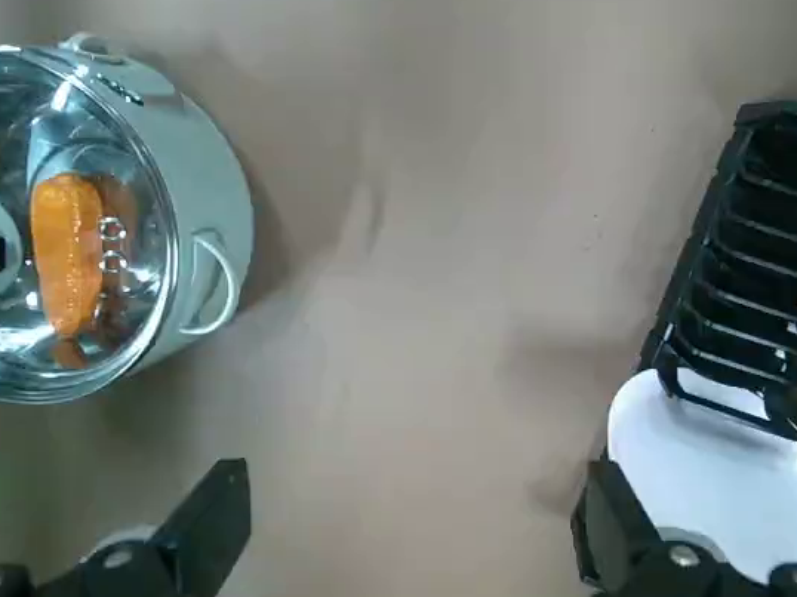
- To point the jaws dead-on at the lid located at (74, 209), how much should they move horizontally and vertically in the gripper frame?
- Move the gripper 0.280 m to the left and 0.064 m up.
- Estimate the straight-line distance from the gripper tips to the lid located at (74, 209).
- Close to 0.405 m.
